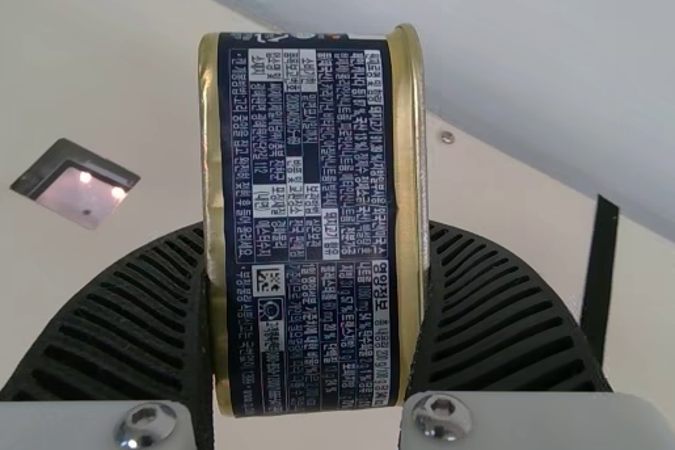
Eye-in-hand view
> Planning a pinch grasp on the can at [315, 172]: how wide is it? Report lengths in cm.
About 4.5cm
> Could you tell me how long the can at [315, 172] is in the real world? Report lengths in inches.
About 3.0in
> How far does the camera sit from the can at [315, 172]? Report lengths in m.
About 0.103m
